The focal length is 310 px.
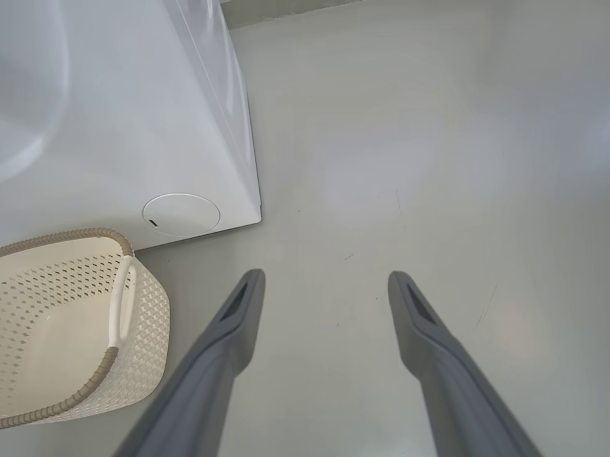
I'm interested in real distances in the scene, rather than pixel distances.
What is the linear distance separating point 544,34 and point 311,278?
31.68 inches

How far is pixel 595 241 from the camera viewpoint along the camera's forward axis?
42.2 centimetres

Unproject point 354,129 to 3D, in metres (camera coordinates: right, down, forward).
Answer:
(0.100, -0.197, 0.615)

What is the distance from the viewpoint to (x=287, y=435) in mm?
366

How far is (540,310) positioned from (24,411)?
0.72 meters

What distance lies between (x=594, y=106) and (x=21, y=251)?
0.98m

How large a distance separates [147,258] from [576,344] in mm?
631

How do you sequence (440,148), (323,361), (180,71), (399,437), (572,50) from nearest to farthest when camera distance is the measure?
(180,71), (399,437), (323,361), (440,148), (572,50)

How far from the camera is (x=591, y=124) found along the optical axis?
1.747 ft

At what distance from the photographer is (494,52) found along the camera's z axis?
0.68 metres

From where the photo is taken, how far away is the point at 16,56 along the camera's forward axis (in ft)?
0.88

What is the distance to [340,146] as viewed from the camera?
599 millimetres

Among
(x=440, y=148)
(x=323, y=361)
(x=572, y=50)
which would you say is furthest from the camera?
(x=572, y=50)

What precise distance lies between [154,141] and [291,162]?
0.29 metres

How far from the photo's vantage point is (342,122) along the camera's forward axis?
632 mm

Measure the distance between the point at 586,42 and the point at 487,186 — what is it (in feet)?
1.71

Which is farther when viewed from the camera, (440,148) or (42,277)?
(440,148)

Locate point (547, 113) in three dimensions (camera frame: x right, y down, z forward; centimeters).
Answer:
(46.2, -21.9, 56.1)

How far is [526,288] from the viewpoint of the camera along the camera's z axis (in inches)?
16.02

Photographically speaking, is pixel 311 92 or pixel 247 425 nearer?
pixel 247 425

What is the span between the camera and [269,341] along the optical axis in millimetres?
428

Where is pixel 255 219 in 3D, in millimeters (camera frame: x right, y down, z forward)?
(-80, -14, 511)
